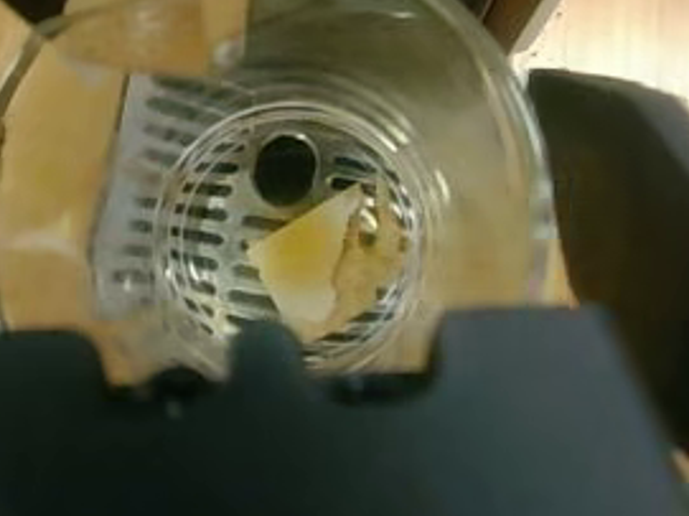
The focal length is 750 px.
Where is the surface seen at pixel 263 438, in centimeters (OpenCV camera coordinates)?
(-0.5, 1.1, 4.9)

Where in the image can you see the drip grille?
(197, 202)

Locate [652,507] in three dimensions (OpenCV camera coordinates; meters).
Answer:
(0.018, 0.014, 0.048)

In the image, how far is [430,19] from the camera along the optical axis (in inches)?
4.19

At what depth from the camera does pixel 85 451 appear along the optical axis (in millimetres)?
48

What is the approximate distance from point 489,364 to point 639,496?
0.038 feet

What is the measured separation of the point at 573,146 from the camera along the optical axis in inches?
4.16

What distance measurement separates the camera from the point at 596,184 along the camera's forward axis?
0.102 metres

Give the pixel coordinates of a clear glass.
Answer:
(263, 156)

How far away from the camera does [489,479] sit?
49mm

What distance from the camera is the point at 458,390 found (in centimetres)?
5.3

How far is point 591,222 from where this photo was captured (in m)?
0.103

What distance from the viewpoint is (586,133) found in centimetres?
10.3
